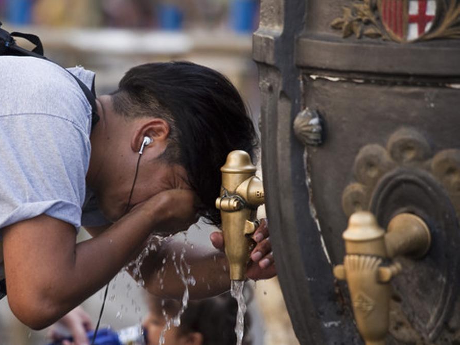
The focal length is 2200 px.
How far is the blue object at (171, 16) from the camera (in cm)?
2095.3
